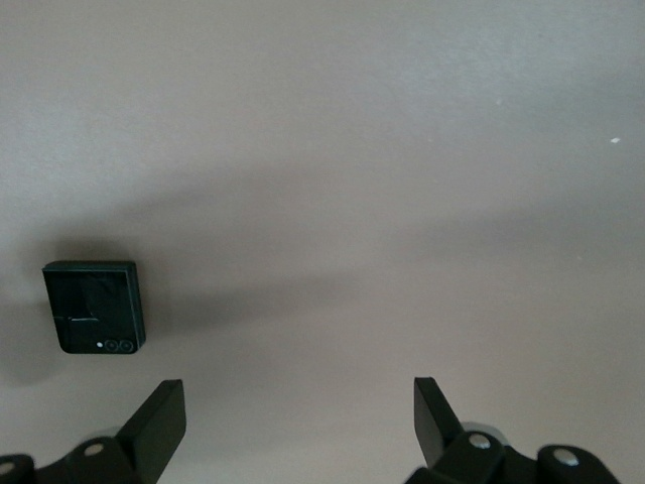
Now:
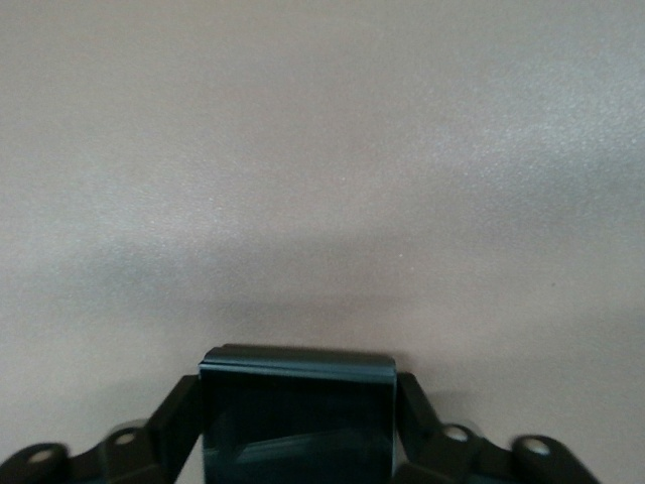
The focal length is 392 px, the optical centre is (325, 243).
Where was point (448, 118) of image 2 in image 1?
[143, 155]
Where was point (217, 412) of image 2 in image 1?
[55, 284]
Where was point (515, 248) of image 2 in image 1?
[178, 211]
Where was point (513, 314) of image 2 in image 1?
[182, 238]
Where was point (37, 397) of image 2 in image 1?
out of view
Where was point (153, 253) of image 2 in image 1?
[16, 215]
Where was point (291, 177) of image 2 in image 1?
[77, 180]
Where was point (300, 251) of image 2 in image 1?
[87, 213]
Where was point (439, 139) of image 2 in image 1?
[140, 164]
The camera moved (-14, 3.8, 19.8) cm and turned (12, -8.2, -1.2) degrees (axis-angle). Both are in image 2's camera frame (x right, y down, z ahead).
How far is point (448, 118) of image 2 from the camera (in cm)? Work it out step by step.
Same point in image 1: (143, 155)
Lens distortion: small
Without the rotation = (143, 155) rotated by (-12, 8.2, 1.2) degrees = (212, 238)
Shift in x = 212 - 448 = -236 px
Pixels from centre = 212 - 325 = -113 px
Depth = (focal length * move right - pixels from centre * move ahead) / shift = (392 * (-14) - (-113) * 19.8) / (-236) = (-5488 - (-2237.4)) / (-236) = -3250.6 / (-236) = 13.8 cm
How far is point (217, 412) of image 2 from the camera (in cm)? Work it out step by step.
Same point in image 1: (55, 284)
Lens distortion: small
Without the rotation = (55, 284) rotated by (-12, 8.2, 1.2) degrees = (120, 358)
Shift in x = 120 - 217 = -97 px
Pixels from centre = 120 - 325 = -205 px
Depth = (focal length * move right - pixels from centre * move ahead) / shift = (392 * (-14) - (-205) * 19.8) / (-97) = (-5488 - (-4059)) / (-97) = -1429 / (-97) = 14.7 cm
